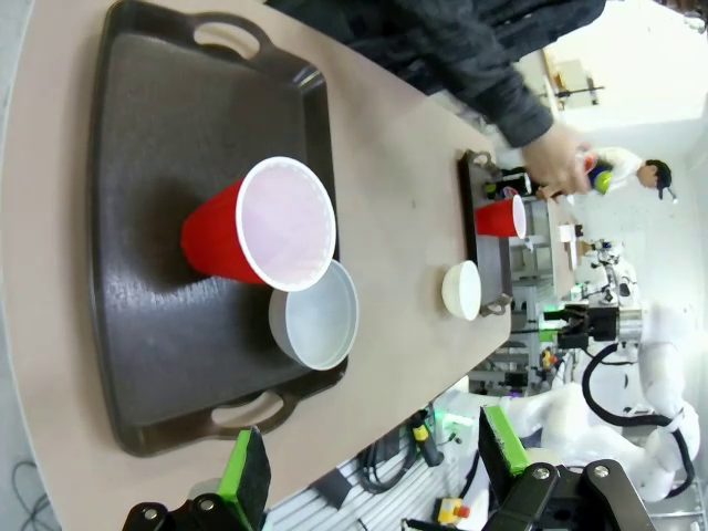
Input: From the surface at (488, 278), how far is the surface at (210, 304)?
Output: 75.1 centimetres
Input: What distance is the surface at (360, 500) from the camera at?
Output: 75.9 centimetres
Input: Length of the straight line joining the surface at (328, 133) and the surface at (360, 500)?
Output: 71.5 centimetres
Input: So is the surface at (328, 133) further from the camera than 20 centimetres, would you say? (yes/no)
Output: yes
